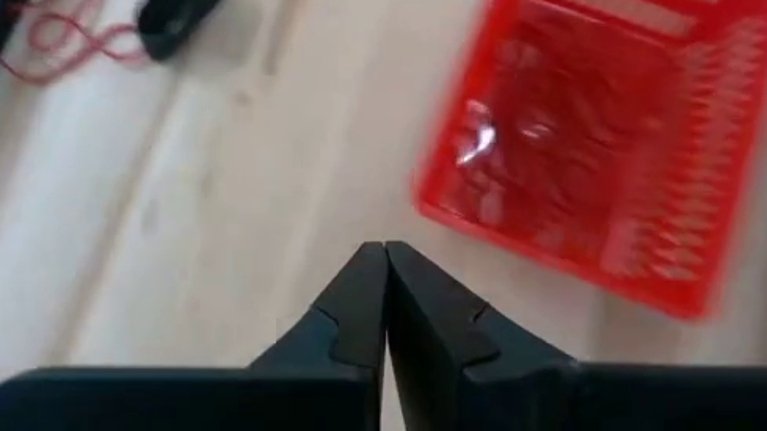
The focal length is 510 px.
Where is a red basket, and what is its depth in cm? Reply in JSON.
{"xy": [584, 168], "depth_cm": 24.0}
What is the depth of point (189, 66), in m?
0.26
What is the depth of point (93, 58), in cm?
26.2
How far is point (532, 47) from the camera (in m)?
0.25
